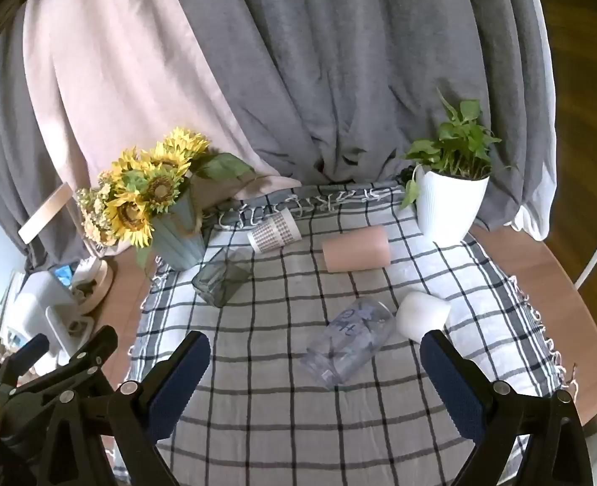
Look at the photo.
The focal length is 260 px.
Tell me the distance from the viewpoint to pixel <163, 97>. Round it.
0.41 m
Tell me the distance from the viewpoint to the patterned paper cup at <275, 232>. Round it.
0.48 m
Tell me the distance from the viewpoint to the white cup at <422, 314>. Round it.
0.29 m
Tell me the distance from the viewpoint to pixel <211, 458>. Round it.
0.24 m
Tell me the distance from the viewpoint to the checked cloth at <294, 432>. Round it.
0.26 m
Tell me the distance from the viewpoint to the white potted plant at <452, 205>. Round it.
0.38 m
